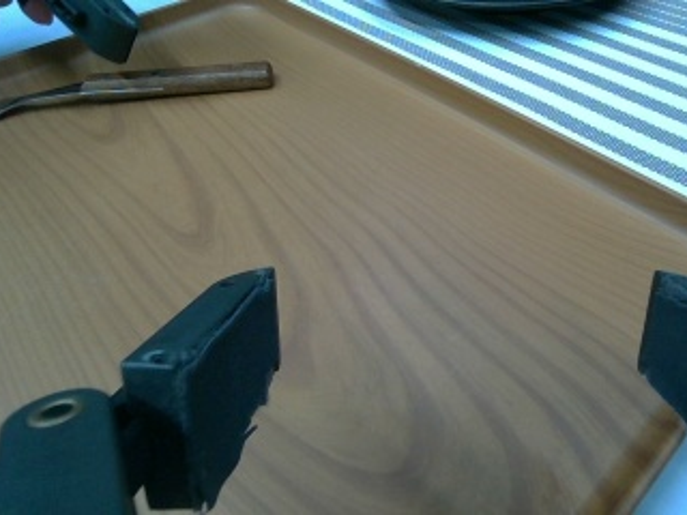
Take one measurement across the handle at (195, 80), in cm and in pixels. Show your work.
Actual size ~ 10.6 cm
Edges: (80, 89), (271, 75)
Size in the image = sqrt((271 - 80)**2 + (89 - 75)**2) = 192 px
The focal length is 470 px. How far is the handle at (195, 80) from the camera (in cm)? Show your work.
Depth = focal length * actual size / size in the image = 470 * 10.6 / 192 = 25.9 cm
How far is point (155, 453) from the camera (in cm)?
6.3
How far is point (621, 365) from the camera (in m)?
0.146
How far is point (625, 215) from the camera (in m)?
0.188
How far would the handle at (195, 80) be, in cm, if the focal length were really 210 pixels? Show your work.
Depth = focal length * actual size / size in the image = 210 * 10.6 / 192 = 11.6 cm
